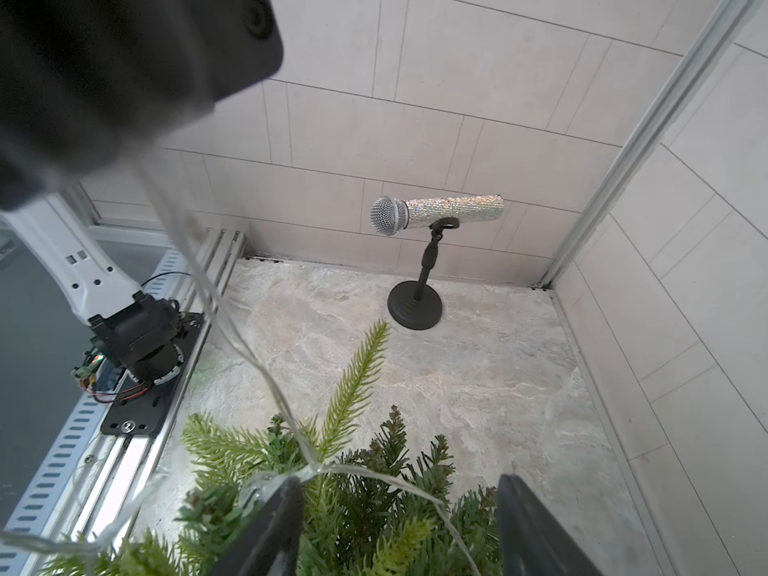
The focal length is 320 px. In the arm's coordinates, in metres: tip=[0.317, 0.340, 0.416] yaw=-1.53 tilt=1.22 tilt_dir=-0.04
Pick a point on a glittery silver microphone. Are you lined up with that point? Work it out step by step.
Glittery silver microphone: at (395, 214)
Spot straight below the gripper: below the image
Offset right in the image ≈ 0.020 m
Offset up in the image ≈ 0.369 m
Image right, in the arm's axes = (cos(yaw), sin(yaw)) = (cos(-1.53), sin(-1.53)) = (0.041, -0.999)
Image up, in the arm's axes = (-sin(yaw), cos(yaw)) = (0.999, 0.041)
Move = offset right × image right + offset up × image up = 0.020 × (0.041, -0.999) + 0.369 × (0.999, 0.041) = (0.369, -0.005) m
Target = tip + move = (0.317, 0.340) + (0.369, -0.005) = (0.686, 0.335) m
Length of the move = √(0.369² + (-0.005)²) = 0.369 m
Lined up (within 0.02 m)? 0.369 ≥ 0.02, so no
